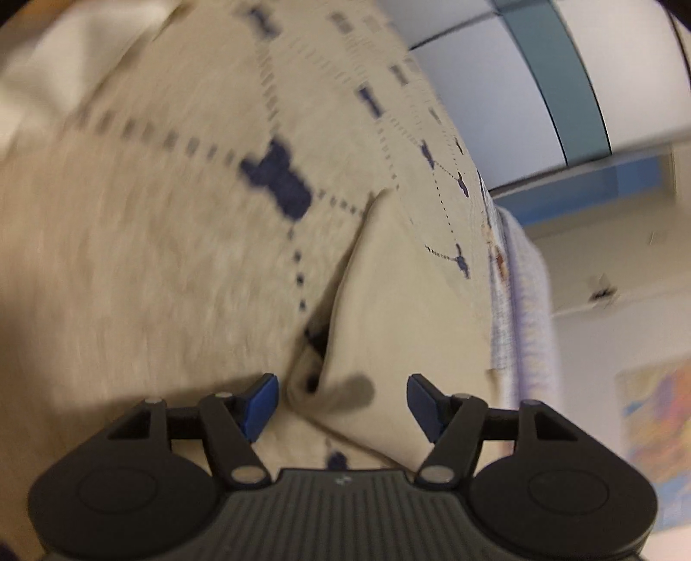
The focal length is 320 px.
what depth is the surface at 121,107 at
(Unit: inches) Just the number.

4.6

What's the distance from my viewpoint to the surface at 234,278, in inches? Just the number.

6.2

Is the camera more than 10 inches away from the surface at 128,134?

No

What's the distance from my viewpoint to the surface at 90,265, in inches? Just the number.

3.9

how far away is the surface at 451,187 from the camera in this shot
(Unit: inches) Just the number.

24.3

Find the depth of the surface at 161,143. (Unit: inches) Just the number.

5.3

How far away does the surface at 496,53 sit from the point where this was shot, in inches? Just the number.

39.9

